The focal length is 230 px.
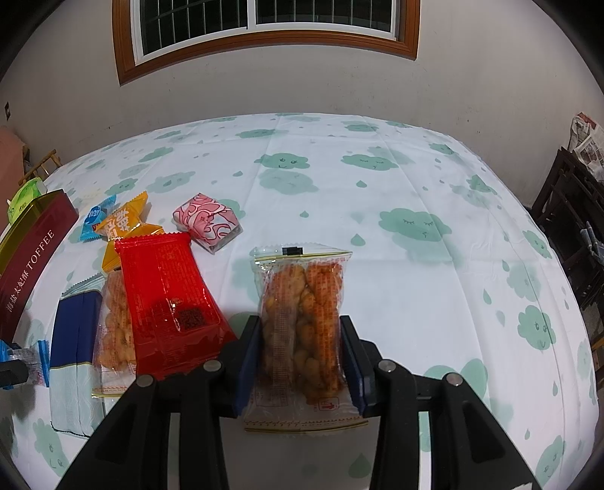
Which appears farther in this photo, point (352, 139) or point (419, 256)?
point (352, 139)

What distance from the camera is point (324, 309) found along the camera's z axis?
0.107m

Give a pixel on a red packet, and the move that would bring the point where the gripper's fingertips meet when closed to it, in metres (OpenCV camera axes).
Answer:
(166,290), offset (-0.078, -0.019, -0.008)

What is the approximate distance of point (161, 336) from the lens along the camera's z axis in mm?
101

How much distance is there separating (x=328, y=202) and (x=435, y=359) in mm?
155

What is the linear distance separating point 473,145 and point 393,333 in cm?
145.6

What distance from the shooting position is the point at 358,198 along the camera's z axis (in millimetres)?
209

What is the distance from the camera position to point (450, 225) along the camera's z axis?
0.187 metres

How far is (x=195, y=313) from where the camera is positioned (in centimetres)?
11.7

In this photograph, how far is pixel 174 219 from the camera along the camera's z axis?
0.165 m

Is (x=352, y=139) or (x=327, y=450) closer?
(x=327, y=450)

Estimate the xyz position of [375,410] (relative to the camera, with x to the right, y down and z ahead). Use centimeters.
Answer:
(2.7, 5.2, 6.5)

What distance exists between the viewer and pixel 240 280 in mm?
150

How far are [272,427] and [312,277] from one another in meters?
0.077

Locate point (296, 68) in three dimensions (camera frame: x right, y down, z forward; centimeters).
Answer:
(-0.3, -87.4, 78.5)

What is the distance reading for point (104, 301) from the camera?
0.121 m

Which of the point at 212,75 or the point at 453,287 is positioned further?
the point at 212,75

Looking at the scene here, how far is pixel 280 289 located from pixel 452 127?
136.7 cm
